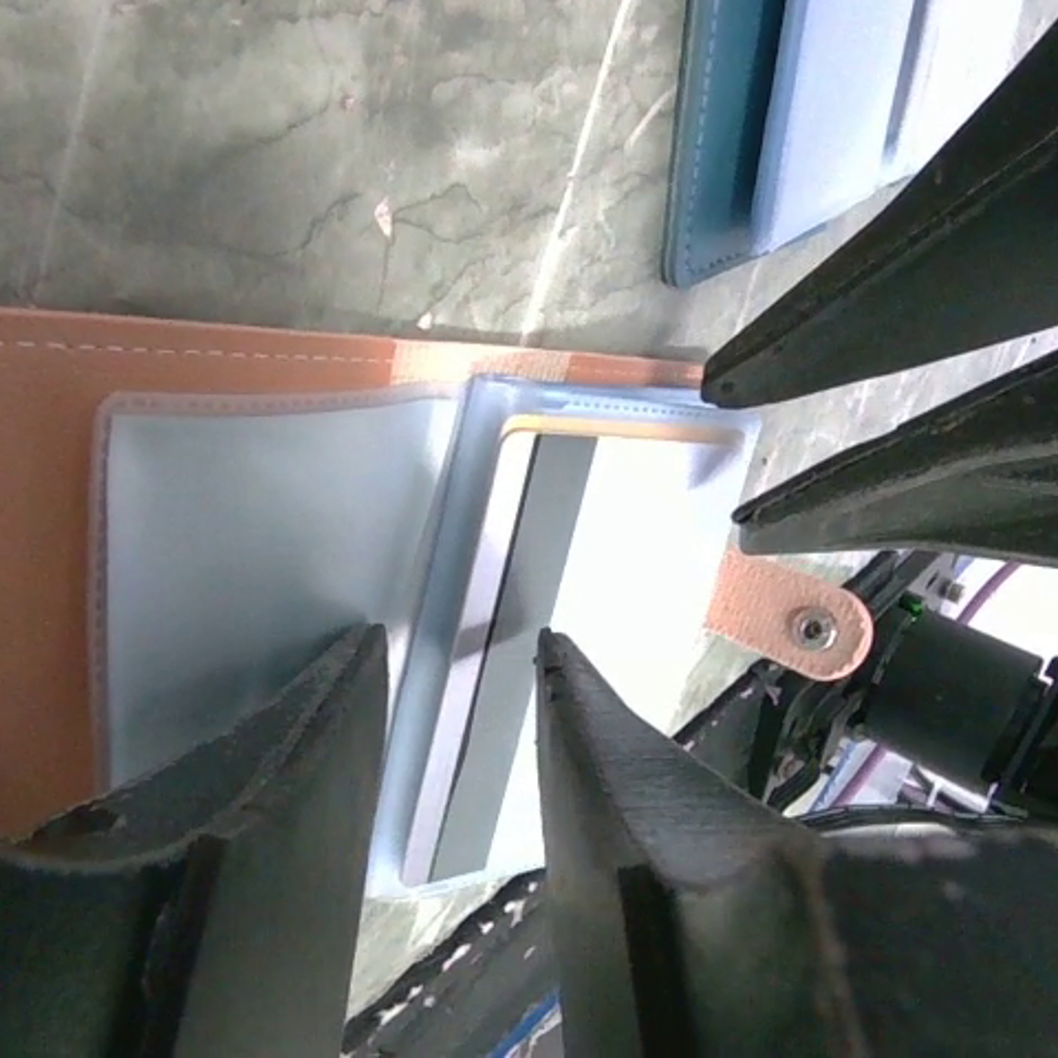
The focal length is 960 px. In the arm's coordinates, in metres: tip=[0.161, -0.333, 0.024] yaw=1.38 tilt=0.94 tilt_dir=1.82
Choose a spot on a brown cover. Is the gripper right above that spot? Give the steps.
Brown cover: at (14, 373)
Where the gripper would land: (444, 639)
Offset right in the picture ≈ -0.051 m
Offset up in the picture ≈ 0.058 m
Picture right, in the arm's axes = (cos(yaw), sin(yaw)) = (cos(1.38), sin(1.38)) = (0.190, 0.982)
Picture up, in the arm's axes = (-sin(yaw), cos(yaw)) = (-0.982, 0.190)
Move = offset right × picture right + offset up × picture up = -0.051 × (0.190, 0.982) + 0.058 × (-0.982, 0.190) = (-0.067, -0.039) m
Goal = tip + move = (0.161, -0.333) + (-0.067, -0.039) = (0.094, -0.372) m
Distance to move = √((-0.067)² + (-0.039)²) = 0.078 m
Lined up (within 0.02 m)? 0.078 ≥ 0.02, so no
